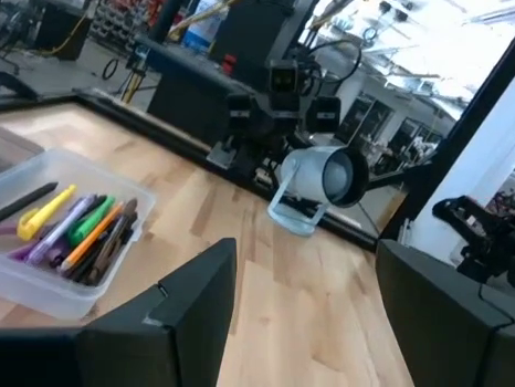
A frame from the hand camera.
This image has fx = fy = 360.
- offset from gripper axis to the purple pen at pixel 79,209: Left by 0.202 m, down by 0.078 m.
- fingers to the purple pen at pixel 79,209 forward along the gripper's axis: 0.224 m.
